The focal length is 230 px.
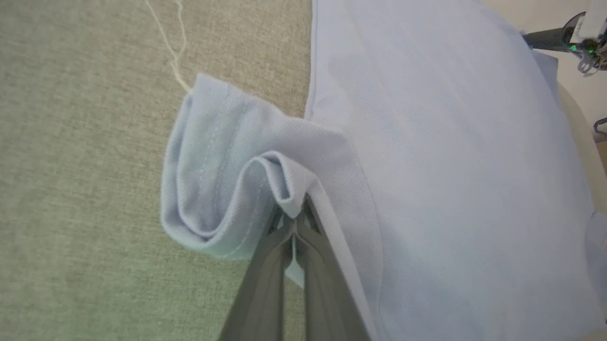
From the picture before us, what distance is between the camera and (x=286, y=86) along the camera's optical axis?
0.13m

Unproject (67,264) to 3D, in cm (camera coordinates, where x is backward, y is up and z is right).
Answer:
(-8.5, -3.8, -8.8)

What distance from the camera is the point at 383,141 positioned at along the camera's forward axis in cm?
15.3

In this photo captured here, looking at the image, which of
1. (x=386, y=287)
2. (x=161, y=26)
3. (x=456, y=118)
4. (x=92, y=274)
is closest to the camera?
(x=92, y=274)

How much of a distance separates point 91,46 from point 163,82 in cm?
3.2

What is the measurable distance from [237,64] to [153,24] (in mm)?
41

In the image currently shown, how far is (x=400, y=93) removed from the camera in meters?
0.17

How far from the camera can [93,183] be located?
0.09 meters

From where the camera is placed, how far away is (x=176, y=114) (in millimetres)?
104

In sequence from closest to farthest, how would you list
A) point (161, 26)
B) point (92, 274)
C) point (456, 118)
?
point (92, 274), point (161, 26), point (456, 118)

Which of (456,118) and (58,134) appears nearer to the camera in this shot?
(58,134)

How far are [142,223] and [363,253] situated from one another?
0.11 meters

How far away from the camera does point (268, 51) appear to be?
128 millimetres

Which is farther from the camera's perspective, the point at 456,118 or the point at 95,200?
the point at 456,118

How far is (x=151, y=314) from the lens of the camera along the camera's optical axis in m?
0.09

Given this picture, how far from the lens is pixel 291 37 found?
0.14m

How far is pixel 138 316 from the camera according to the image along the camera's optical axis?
0.09m

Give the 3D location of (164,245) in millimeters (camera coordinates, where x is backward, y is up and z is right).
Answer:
(-97, -34, -57)

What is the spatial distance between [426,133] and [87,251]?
0.20 m

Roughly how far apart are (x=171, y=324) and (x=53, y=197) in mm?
68

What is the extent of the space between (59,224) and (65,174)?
0.02 metres

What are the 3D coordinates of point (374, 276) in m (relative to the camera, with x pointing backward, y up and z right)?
(-0.130, -0.063, 0.041)
